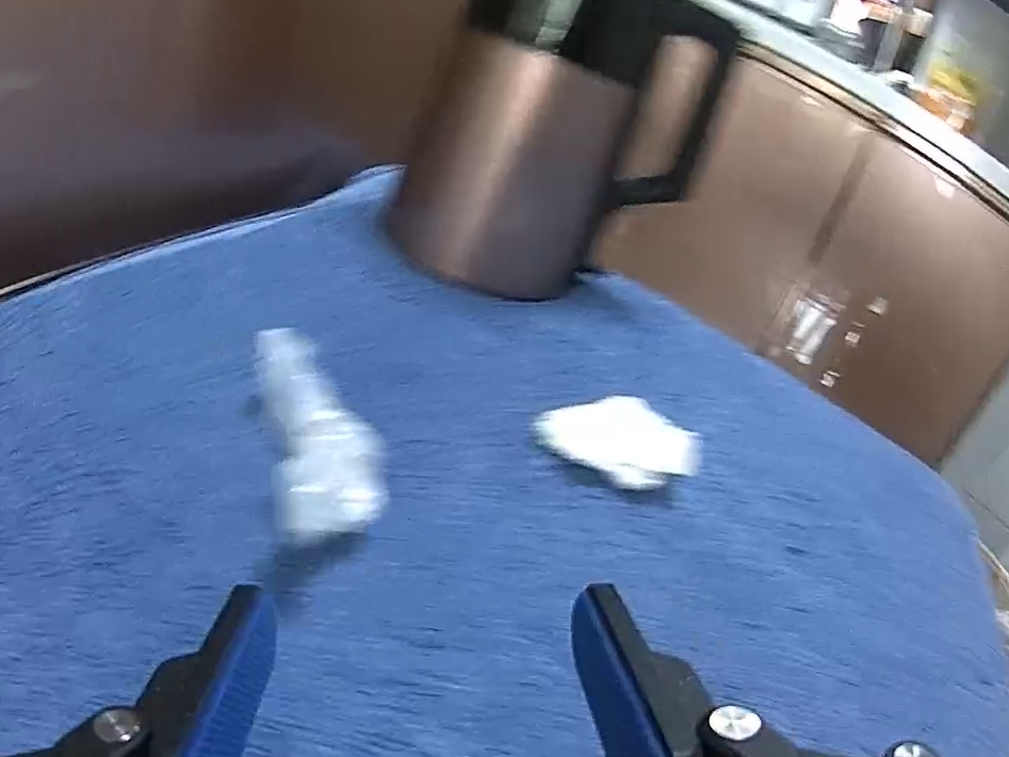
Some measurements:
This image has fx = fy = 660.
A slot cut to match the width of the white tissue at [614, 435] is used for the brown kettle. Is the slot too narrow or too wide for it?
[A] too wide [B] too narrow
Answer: [B]
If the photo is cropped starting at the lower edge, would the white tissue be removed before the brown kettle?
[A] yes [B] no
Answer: [A]
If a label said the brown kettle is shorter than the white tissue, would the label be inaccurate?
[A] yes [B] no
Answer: [A]
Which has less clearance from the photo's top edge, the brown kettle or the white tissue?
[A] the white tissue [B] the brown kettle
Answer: [B]
